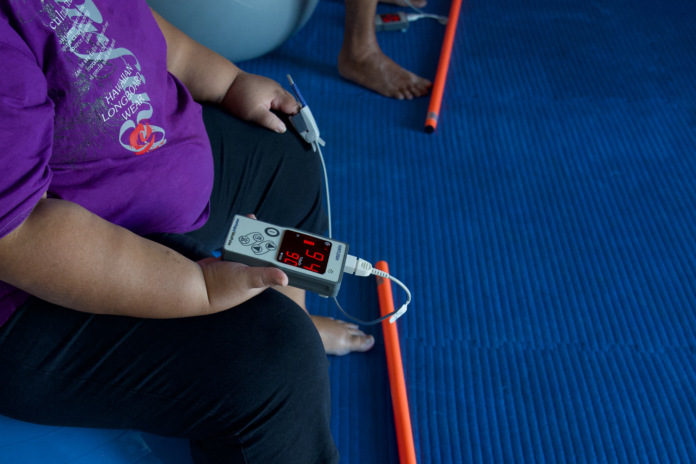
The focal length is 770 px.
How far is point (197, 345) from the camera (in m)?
0.970
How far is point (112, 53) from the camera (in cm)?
97.6
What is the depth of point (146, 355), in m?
0.968
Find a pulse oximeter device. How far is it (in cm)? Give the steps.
Pixel: (288, 254)
Edge pixels: (228, 233), (343, 272)
Span in pixels = √((343 - 228)² + (272 - 233)²) = 121 px
Actual span ≈ 16.4 cm
Distance from the camera = focal length × actual span / span in pixels = 770 × 16.4 / 121 = 104.4 cm
